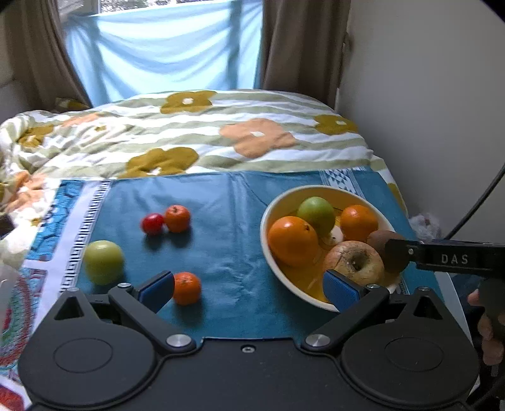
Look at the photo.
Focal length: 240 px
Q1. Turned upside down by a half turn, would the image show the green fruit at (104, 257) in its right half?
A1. yes

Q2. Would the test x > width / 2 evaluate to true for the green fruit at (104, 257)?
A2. no

